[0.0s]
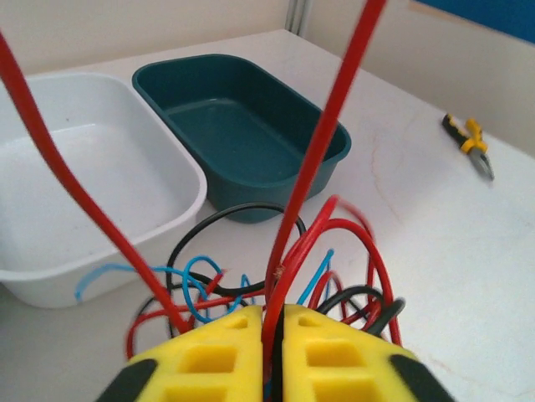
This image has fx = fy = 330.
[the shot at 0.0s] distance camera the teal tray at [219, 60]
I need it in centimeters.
43.7 cm.
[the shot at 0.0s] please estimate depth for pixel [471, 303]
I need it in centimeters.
30.0 cm.
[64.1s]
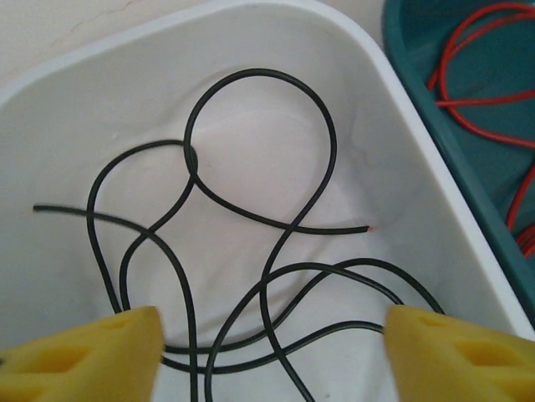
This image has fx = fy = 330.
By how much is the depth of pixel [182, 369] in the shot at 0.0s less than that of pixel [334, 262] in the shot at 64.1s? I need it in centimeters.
10.1 cm.
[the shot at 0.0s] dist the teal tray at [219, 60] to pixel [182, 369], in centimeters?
43.6 cm.
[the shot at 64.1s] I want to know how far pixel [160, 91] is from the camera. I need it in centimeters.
15.0 cm.
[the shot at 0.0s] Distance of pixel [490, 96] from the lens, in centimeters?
57.5 cm.
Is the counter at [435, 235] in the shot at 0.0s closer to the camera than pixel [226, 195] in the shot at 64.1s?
No.
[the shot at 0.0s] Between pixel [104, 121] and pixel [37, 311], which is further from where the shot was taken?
Pixel [104, 121].
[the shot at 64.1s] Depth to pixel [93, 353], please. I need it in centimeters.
6.7 cm.
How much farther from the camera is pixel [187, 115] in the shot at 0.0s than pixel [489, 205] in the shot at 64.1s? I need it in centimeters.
32.9 cm.
